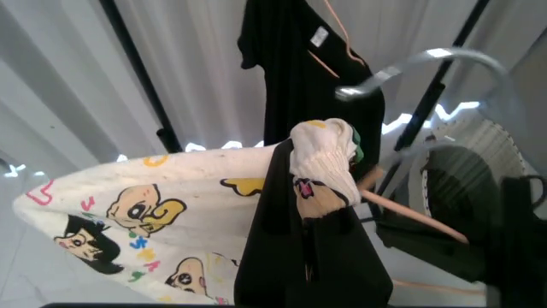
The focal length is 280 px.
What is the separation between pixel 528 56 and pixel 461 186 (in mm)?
788

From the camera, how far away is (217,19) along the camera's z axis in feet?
3.08

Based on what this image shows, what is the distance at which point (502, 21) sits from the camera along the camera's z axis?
114.7cm

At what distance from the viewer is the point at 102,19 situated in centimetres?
85.5

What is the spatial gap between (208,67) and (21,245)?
1.11m

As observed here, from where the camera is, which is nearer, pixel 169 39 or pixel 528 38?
pixel 169 39

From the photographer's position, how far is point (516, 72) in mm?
1420

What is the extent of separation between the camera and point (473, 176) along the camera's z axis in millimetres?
1126

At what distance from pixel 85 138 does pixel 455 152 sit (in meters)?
1.60

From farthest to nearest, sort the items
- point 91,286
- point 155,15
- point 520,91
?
point 520,91 > point 91,286 > point 155,15

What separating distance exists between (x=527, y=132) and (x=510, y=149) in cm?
66.1

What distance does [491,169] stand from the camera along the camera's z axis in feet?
3.41

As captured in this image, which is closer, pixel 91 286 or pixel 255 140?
pixel 91 286

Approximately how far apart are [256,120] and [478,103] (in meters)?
1.31

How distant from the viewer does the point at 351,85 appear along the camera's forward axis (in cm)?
51.4

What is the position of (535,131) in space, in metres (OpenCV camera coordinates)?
(1.314, -0.120, 1.370)

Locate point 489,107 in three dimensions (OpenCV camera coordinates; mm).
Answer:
(1247, -275, 1576)

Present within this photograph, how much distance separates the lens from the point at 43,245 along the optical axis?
1.18m

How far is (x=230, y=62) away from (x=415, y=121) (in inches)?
27.65

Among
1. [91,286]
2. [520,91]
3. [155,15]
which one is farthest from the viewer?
[520,91]

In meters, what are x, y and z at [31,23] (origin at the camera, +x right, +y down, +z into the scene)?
(-0.735, -0.402, 0.837)

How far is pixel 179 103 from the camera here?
48.83 inches
